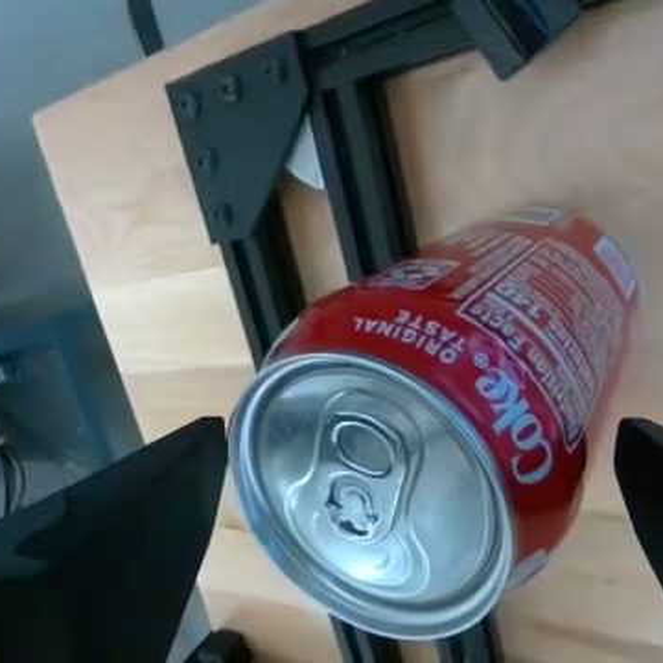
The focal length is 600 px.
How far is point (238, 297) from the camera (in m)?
0.239
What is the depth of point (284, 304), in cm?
23.6
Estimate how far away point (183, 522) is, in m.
0.087
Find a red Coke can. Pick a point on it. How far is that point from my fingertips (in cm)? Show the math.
Where the fingertips would meet: at (417, 442), depth ≈ 11.0 cm
Red Coke can: at (441, 468), depth ≈ 9.0 cm
Forward = object depth - fingertip depth = 9.0 - 11.0 = -2.0 cm
Right of the fingertips ≈ 0.2 cm
Down from the fingertips ≈ 0.1 cm
Straight-line distance = sqrt(forward^2 + right^2 + down^2) = sqrt((-2.0)^2 + 0.2^2 + 0.1^2) = 2.0 cm
